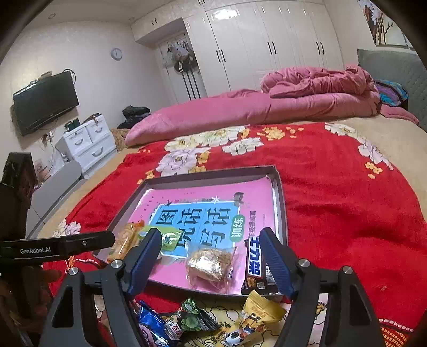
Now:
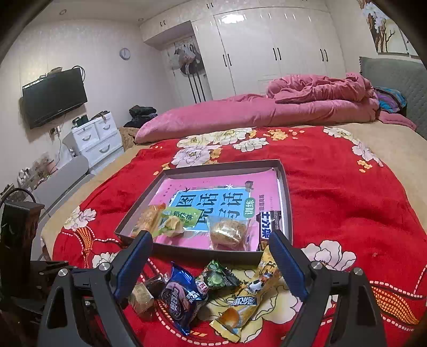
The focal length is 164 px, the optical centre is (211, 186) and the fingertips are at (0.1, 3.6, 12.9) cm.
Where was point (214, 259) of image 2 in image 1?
[191, 297]
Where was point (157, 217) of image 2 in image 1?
[134, 238]
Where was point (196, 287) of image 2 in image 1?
[166, 333]
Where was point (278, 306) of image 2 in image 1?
out of view
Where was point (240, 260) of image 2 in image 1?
[221, 299]
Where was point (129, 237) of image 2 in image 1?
[105, 262]
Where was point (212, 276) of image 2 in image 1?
[186, 319]
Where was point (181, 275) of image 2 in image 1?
[150, 317]
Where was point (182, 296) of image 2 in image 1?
[151, 340]
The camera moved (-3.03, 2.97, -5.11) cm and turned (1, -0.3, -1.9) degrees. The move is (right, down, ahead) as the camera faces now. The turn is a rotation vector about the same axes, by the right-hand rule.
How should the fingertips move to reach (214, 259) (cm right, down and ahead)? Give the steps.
In image 1: (191, 297)
Lens distortion: too large to triangulate
Depth by eye ≈ 20.7 cm
Right of the camera ≈ 0.4 cm
Down from the camera ≈ 9.8 cm
From the fingertips = (right, down, depth) − fingertips = (0.4, 9.8, 20.7) − (0.1, 3.6, 12.9) = (0.3, 6.2, 7.8) cm
Between the fingers? no
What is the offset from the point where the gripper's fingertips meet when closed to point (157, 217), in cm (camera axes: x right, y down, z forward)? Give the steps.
In image 1: (134, 238)
Lens distortion: too large to triangulate
Depth by eye ≈ 30.2 cm
Right of the camera ≈ -10.5 cm
Down from the camera ≈ 5.9 cm
From the fingertips = (right, down, depth) − fingertips = (-10.5, 5.9, 30.2) − (0.1, 3.6, 12.9) = (-10.6, 2.3, 17.3) cm
Between the fingers? no
